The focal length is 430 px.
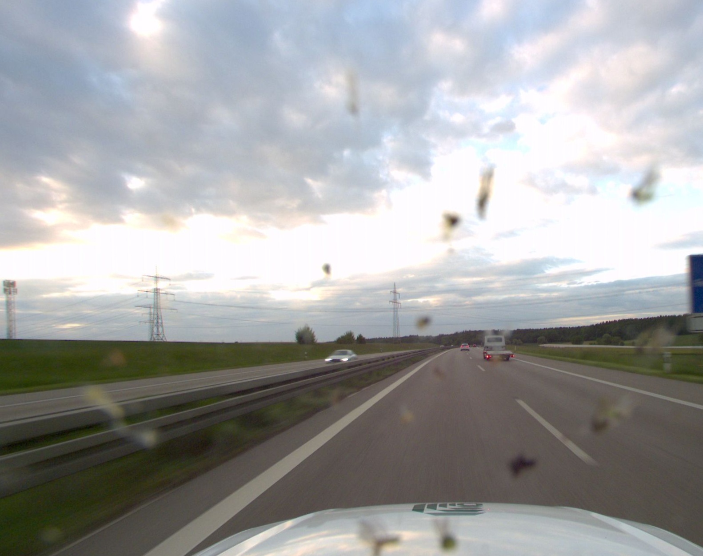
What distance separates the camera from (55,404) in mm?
17328

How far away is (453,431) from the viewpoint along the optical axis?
702 centimetres

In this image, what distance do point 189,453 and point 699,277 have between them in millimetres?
19103

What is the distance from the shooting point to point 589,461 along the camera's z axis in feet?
15.7

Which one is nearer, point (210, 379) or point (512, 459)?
point (512, 459)

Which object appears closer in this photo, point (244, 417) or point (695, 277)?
point (244, 417)

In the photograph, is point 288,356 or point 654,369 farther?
point 288,356

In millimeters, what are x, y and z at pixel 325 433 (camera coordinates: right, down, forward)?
(-411, 2669, 7446)

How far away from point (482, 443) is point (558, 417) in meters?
2.81

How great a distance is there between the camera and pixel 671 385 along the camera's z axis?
12.0m

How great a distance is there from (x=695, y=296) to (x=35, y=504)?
2037cm

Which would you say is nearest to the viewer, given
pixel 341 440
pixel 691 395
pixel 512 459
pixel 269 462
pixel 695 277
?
pixel 512 459

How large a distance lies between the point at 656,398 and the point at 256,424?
9689 mm

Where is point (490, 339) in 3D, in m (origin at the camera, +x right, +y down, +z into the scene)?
(12.58, 5.33, 36.87)

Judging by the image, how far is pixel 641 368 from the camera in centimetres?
2057

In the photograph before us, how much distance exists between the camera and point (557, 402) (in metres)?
9.62

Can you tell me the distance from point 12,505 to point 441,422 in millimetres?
5837

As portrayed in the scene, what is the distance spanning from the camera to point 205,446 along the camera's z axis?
692cm

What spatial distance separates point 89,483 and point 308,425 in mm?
3720

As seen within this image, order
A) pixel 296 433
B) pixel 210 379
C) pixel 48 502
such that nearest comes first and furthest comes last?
pixel 48 502
pixel 296 433
pixel 210 379

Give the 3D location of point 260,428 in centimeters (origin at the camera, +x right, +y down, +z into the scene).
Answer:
(-162, 276, 816)

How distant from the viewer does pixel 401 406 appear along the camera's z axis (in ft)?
33.6

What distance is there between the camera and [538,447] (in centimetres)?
560
